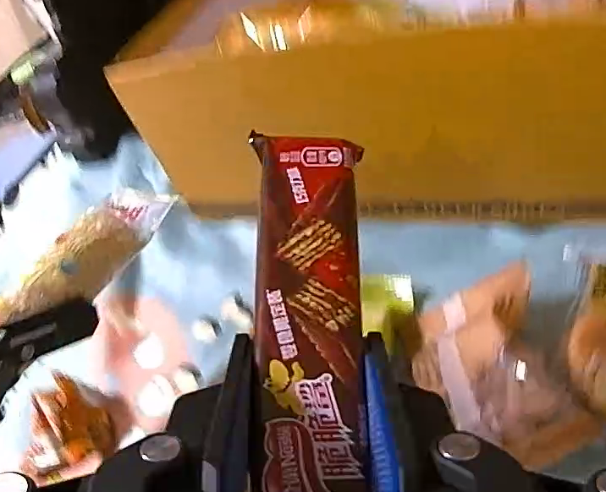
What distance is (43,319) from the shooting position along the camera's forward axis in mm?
184

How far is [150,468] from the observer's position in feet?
0.24

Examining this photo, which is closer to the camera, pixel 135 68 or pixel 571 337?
pixel 571 337

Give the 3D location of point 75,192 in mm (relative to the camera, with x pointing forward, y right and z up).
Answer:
(444, -208, 47)

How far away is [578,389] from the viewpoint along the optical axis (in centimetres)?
17.4

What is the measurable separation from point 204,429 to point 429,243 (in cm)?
20.0

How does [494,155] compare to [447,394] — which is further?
[494,155]

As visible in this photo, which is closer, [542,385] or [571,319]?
[542,385]

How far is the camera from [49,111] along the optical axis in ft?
1.41

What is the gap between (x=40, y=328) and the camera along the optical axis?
180 millimetres

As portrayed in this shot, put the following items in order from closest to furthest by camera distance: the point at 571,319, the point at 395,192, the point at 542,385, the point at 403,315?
the point at 542,385, the point at 571,319, the point at 403,315, the point at 395,192

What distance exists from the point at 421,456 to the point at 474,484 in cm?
1.3

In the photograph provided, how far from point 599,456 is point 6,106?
146.68 inches

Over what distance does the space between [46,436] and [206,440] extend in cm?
21.6

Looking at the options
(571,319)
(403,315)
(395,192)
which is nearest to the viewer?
(571,319)

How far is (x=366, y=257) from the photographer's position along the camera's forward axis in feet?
0.90

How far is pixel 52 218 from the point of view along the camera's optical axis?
428 mm

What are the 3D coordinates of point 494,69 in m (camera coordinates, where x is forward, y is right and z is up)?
(0.188, 0.076, 0.069)

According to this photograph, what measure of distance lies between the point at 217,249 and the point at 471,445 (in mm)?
259

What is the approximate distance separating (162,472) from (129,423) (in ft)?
0.67

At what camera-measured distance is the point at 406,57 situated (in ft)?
0.65

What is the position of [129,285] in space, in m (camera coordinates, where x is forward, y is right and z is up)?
(0.325, -0.113, -0.026)

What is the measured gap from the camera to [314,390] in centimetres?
10.6
